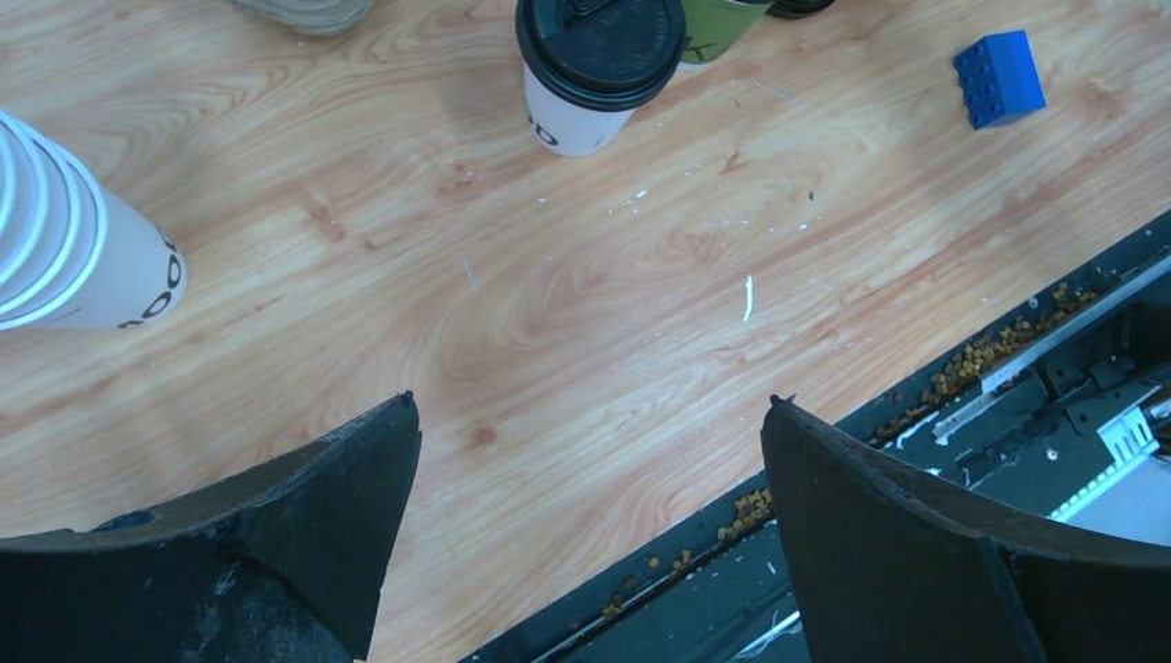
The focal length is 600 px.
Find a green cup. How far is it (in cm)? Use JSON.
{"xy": [709, 37], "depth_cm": 38.6}
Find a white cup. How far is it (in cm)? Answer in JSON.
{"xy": [575, 130], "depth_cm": 35.4}
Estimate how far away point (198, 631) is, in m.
0.07
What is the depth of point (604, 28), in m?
0.30
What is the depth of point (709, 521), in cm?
41.5
